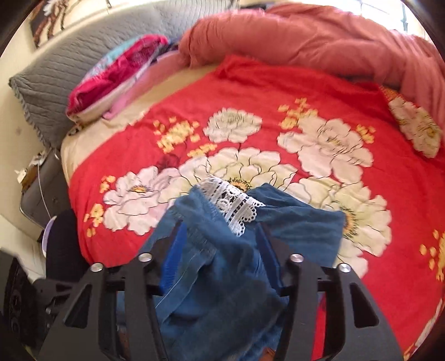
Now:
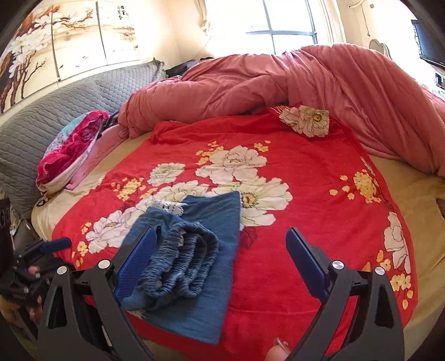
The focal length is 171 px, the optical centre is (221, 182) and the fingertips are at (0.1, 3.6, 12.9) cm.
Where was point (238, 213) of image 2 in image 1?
[336, 254]
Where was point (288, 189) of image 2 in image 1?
[390, 223]
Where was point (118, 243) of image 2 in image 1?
[142, 228]
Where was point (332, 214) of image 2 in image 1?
[414, 281]
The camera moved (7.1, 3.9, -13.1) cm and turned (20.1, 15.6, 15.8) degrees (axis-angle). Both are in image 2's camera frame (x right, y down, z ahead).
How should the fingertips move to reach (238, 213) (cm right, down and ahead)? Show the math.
Same point in image 1: (336, 254)
Lens distortion: too large to triangulate
Estimated depth ≈ 25.9 cm
Right of the camera = (x − centre x) × depth / focal length = (238 − 221) × 25.9 / 171 = 2.6 cm
Down from the camera = (y − centre y) × depth / focal length = (213 − 182) × 25.9 / 171 = 4.7 cm
From the fingertips = (right, down, depth) − fingertips = (2.6, 4.7, 25.9) − (0.1, 3.6, 12.9) = (2.5, 1.1, 13.0) cm
Would the fingertips close on that exact spot? no
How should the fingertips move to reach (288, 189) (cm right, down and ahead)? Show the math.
Same point in image 1: (390, 223)
Lens distortion: too large to triangulate
Estimated depth ≈ 31.0 cm
Right of the camera ≈ 12.9 cm
Down from the camera ≈ 1.2 cm
From the fingertips = (right, down, depth) − fingertips = (12.9, 1.2, 31.0) − (0.1, 3.6, 12.9) = (12.8, -2.4, 18.1) cm
Would the fingertips close on that exact spot? no
